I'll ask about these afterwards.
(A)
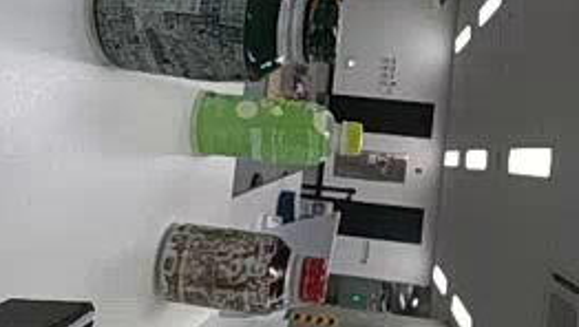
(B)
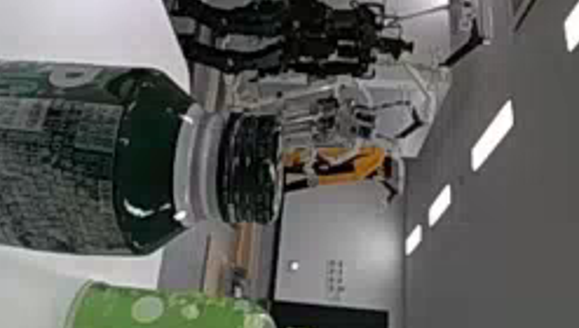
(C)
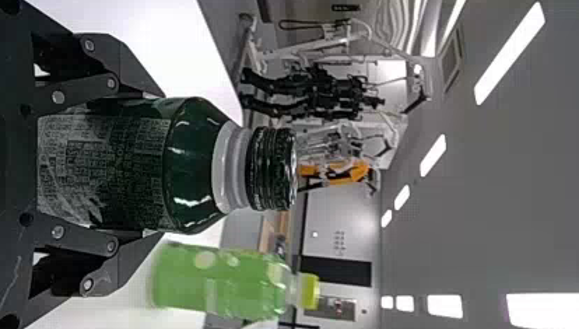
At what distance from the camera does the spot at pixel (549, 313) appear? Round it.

2.2 m

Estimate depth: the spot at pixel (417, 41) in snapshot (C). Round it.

3.8 m

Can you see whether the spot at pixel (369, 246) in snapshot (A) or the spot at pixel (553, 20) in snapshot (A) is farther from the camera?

the spot at pixel (369, 246) in snapshot (A)

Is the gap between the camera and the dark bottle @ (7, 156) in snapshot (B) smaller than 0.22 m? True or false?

true

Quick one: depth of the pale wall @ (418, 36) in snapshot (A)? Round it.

7.7 m

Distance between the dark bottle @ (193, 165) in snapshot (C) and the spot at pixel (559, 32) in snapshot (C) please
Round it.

3.2 m

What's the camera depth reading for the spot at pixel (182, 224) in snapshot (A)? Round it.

0.4 m

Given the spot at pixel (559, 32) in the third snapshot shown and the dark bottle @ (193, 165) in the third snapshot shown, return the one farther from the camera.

the spot at pixel (559, 32) in the third snapshot shown

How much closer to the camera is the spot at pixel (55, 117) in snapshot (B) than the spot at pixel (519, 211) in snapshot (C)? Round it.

2.5 m

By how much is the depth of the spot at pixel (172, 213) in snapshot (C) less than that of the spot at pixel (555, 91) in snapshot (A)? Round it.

3.8 m

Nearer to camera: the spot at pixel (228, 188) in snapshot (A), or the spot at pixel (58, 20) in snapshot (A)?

the spot at pixel (58, 20) in snapshot (A)

